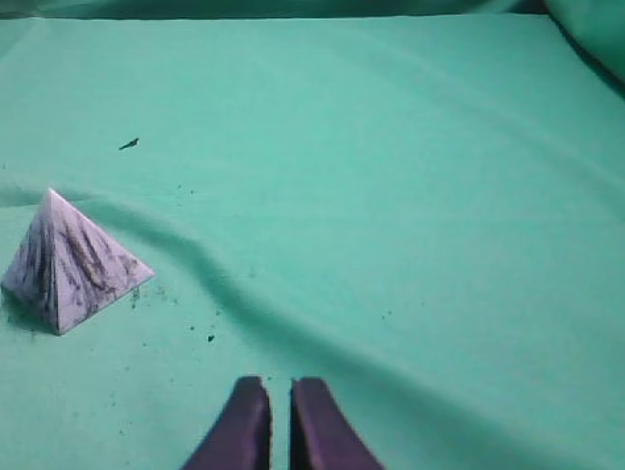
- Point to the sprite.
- I can't see the sprite here.
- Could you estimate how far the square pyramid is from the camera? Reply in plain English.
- The camera depth at the square pyramid is 322 millimeters.
